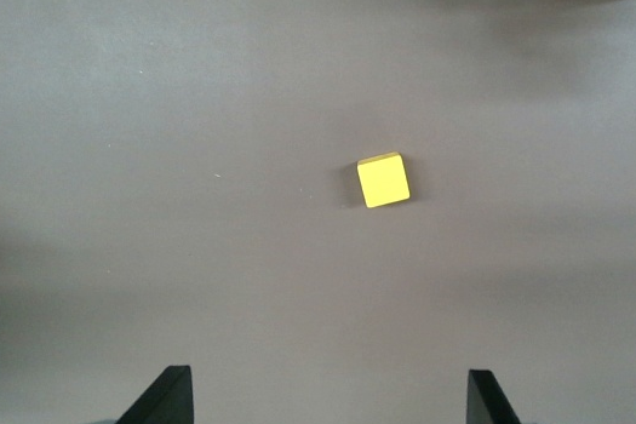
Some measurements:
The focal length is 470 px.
> How much lateral travel brings the tool tip in line with the yellow block located at x=382, y=172 in inches?
right 1.3 in
> How much up-down offset separates the yellow block located at x=382, y=172 from the TCP's approach line in the tool frame in inches?
up 2.4 in
> Measured only along the gripper's pointing direction, how far away from the fingertips is the yellow block located at x=382, y=172 in inches?
~14.1 in
